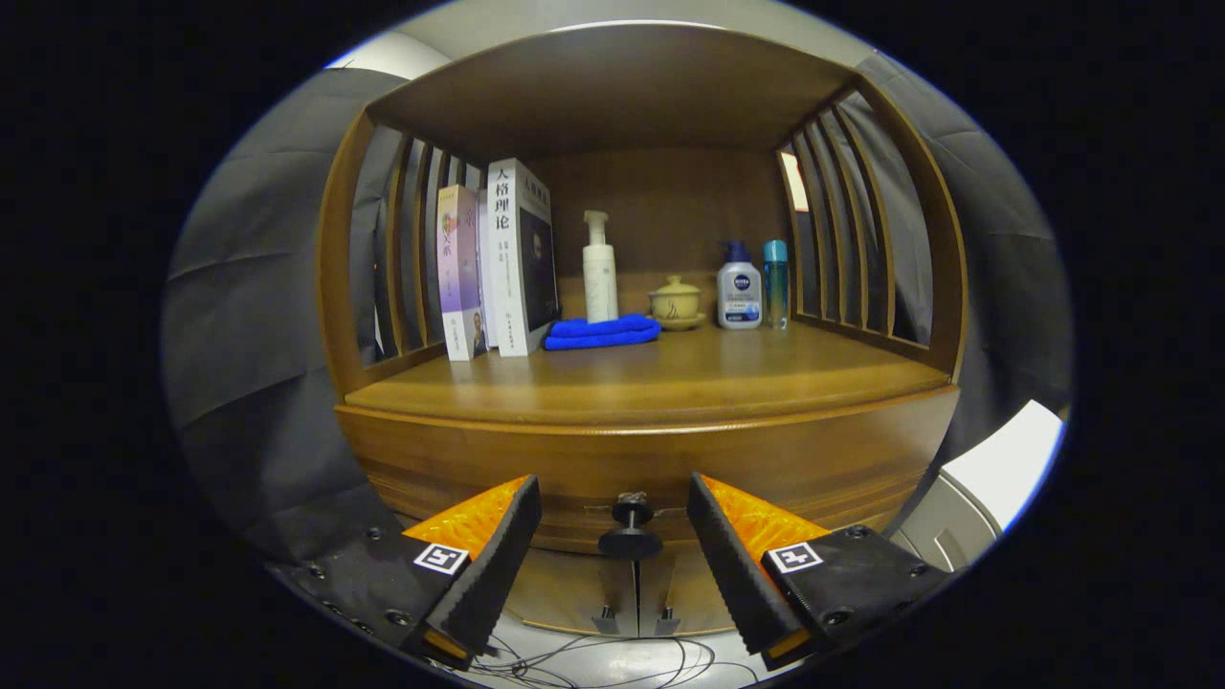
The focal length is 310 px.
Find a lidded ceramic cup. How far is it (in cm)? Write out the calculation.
Location: (676, 303)
Opposite edges: (651, 306), (701, 299)
Apparent size = √((701 − 651)² + (306 − 299)²) = 50 px
Actual size ≈ 6.8 cm
Distance = focal length × actual size / apparent size = 310 × 6.8 / 50 = 42.2 cm
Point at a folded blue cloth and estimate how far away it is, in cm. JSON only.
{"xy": [603, 333], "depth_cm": 34.7}
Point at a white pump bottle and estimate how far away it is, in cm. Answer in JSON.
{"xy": [599, 273], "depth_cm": 38.3}
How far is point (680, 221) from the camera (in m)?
0.452
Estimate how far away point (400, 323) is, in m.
0.285
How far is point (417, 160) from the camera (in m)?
0.259
